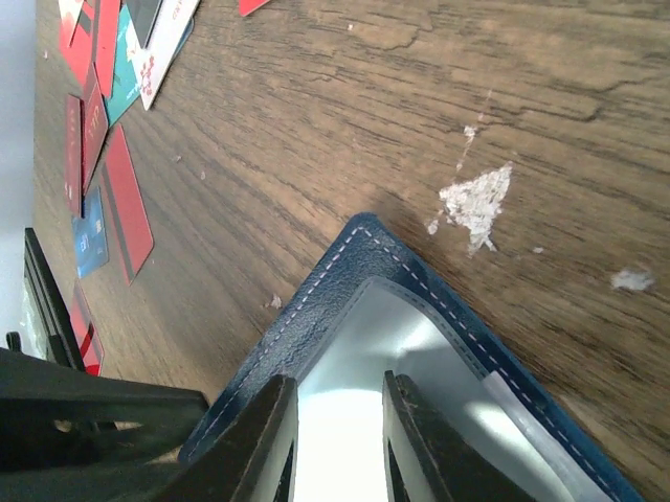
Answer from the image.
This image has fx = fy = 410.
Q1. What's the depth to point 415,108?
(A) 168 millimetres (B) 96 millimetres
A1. (B)

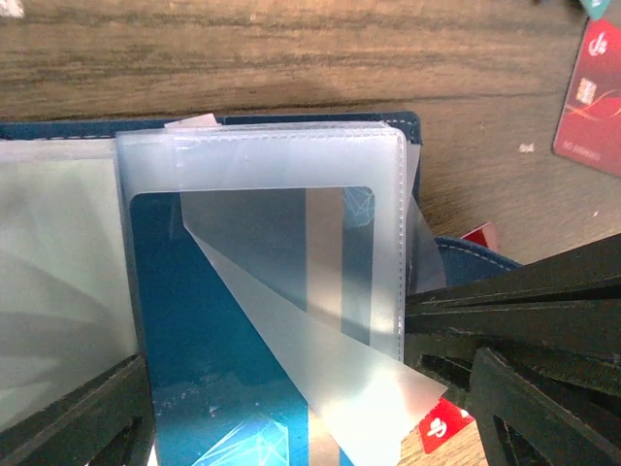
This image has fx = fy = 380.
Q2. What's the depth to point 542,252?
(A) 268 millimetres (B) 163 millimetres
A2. (B)

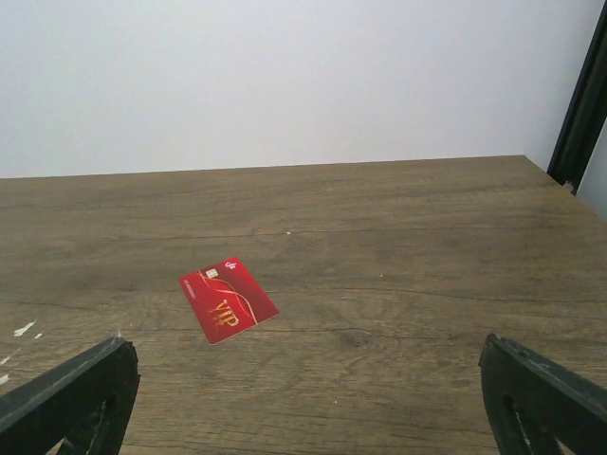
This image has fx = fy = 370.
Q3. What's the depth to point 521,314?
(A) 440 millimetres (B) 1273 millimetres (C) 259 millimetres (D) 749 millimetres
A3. (C)

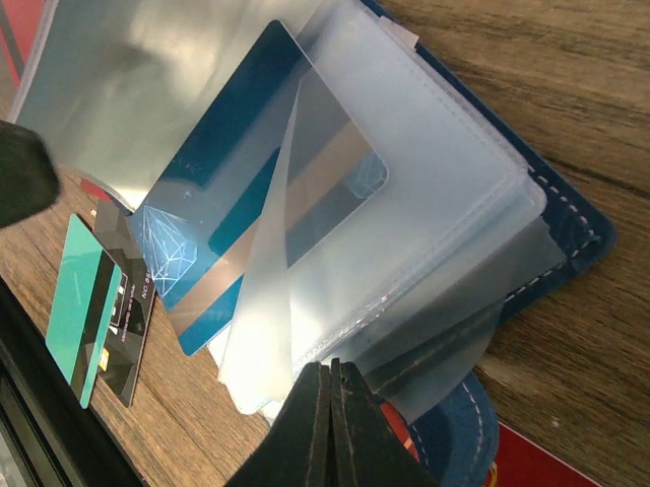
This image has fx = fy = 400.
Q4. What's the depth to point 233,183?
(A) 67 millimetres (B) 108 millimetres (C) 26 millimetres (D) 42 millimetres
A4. (B)

